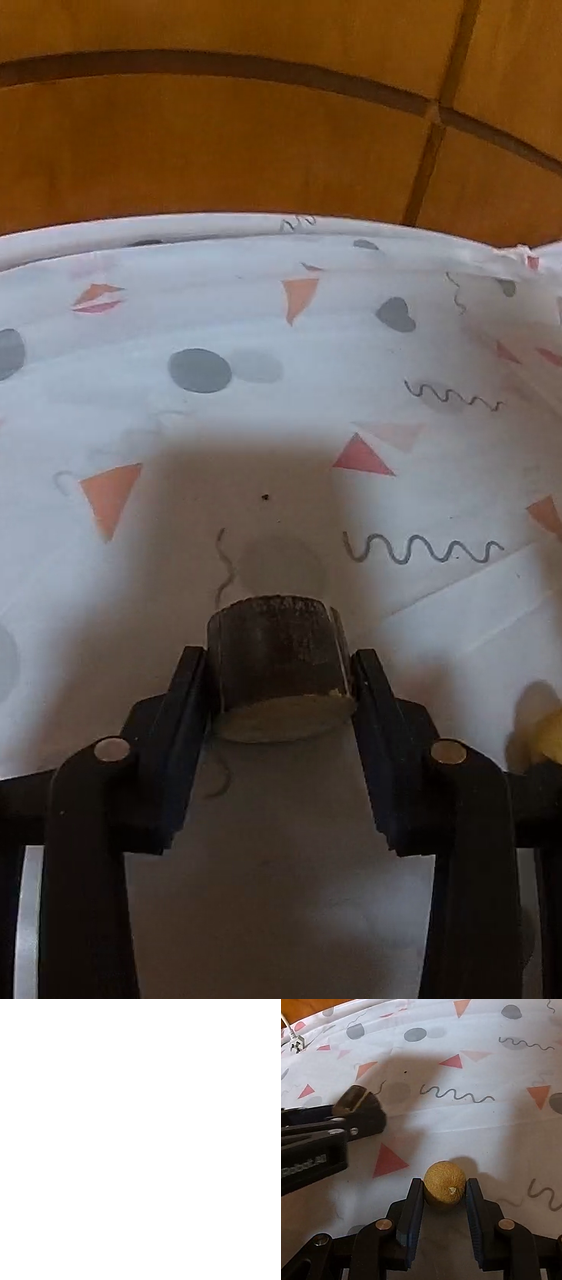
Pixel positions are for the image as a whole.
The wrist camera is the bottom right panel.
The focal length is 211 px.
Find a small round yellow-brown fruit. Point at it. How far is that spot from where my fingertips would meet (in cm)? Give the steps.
Where the fingertips would meet: pixel (445, 1185), depth ≈ 12.9 cm
Small round yellow-brown fruit: pixel (444, 1185), depth ≈ 11.2 cm
Ahead = object depth - fingertip depth = 11.2 - 12.9 = -1.7 cm
Right of the fingertips ≈ -0.1 cm
Down from the fingertips ≈ -0.5 cm
Distance = √(ahead² + right² + down²) = √((-1.7)² + (-0.1)² + (-0.5)²) = 1.8 cm
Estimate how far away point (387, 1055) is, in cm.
24.1
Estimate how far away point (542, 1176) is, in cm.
12.6
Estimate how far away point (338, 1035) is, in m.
0.28
